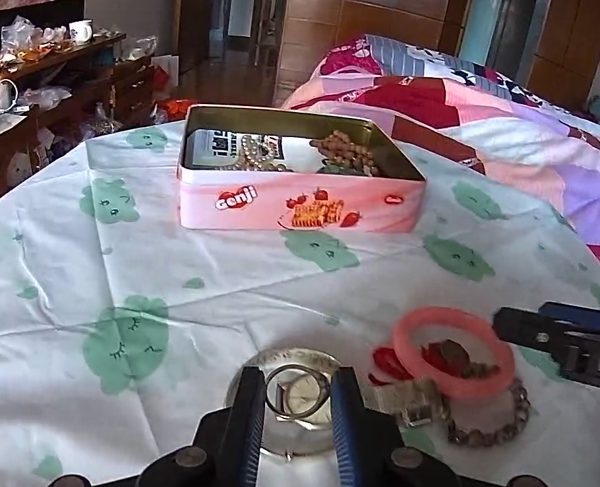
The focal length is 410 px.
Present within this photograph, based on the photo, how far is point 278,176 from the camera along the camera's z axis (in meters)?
0.29

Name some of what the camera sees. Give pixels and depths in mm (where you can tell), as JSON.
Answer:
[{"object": "thin round silver ring", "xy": [297, 393]}, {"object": "bangle", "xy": [451, 352]}, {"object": "pink rectangular tin", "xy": [300, 209], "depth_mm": 310}]

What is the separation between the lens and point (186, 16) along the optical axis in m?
2.92

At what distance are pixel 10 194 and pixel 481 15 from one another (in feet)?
13.51

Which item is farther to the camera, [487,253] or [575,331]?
[487,253]

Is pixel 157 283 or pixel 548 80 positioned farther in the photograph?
pixel 548 80

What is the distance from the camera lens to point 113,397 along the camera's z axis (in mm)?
170

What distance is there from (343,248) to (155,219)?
5.77 inches

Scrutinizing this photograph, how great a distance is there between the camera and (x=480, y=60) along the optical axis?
342.1 centimetres

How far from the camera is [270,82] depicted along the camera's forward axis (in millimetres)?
3327

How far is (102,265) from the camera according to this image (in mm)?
243

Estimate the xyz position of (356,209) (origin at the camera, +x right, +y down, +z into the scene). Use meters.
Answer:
(0.045, -0.027, 0.320)

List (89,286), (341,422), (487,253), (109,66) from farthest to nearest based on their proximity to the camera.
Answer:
(109,66), (487,253), (89,286), (341,422)

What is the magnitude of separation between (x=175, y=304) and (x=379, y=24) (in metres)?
3.16

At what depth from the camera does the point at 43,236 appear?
0.25 m

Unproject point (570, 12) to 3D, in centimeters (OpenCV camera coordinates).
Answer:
(214.4, -190.4, 231.5)

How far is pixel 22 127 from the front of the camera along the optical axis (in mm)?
1016

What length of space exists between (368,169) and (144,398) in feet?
0.94
